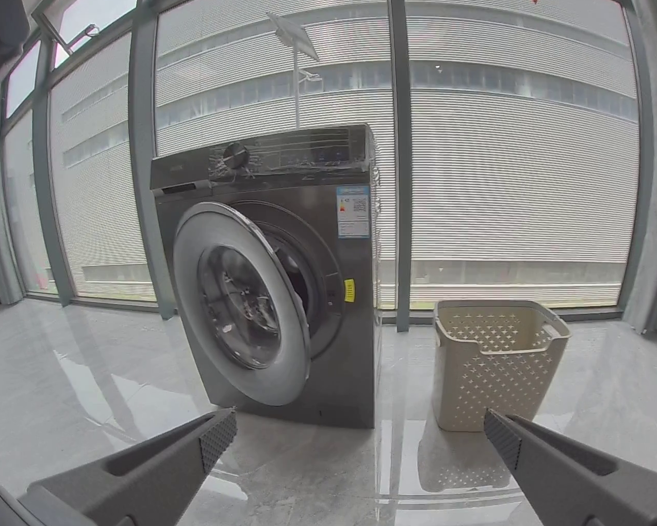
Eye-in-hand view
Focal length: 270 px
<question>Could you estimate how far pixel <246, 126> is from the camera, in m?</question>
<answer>approx. 1.318m</answer>
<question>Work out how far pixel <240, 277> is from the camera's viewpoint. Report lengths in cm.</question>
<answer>approx. 68.8cm</answer>
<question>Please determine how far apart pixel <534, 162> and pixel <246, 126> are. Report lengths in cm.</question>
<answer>approx. 147.3cm</answer>
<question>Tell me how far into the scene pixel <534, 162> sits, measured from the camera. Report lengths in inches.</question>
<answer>approx. 41.3in</answer>
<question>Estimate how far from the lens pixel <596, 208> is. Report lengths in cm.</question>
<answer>approx. 101.9cm</answer>
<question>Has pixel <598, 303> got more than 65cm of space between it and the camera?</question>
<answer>yep</answer>
